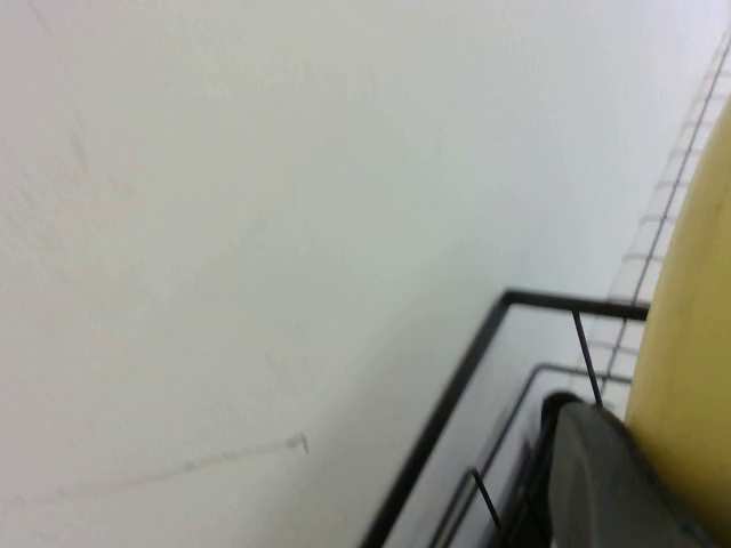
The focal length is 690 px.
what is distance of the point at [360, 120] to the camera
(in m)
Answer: About 0.260 meters.
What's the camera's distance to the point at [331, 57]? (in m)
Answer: About 0.242 meters.
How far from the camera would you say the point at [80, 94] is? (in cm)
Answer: About 17.3 centimeters.
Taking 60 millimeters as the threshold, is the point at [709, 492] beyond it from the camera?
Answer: Yes.
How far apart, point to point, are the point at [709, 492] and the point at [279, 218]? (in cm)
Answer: About 16.9 centimeters.
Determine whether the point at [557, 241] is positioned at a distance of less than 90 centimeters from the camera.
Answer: Yes.
